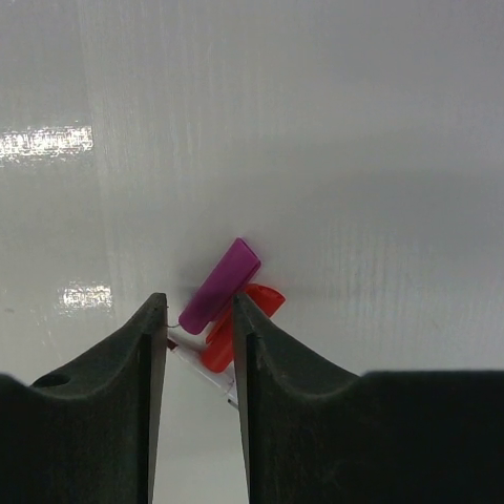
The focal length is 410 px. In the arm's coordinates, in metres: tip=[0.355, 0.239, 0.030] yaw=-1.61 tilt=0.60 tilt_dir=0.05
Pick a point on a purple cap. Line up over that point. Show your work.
Purple cap: at (218, 285)
Going straight down, the gripper lands at: (200, 291)
Gap right in the picture ≈ 0.007 m
Gap up in the picture ≈ 0.003 m
Picture right, in the arm's axes = (cos(yaw), sin(yaw)) = (cos(-1.61), sin(-1.61)) = (-0.039, -0.999)
Picture up, in the arm's axes = (-sin(yaw), cos(yaw)) = (0.999, -0.039)
Move = gap right × picture right + gap up × picture up = 0.007 × (-0.039, -0.999) + 0.003 × (0.999, -0.039) = (0.003, -0.007) m
New position = tip + move = (0.355, 0.239) + (0.003, -0.007) = (0.358, 0.232) m
Length of the move = √(0.003² + (-0.007)²) = 0.008 m
Already lined up (within 0.02 m)? 0.008 < 0.02, so yes
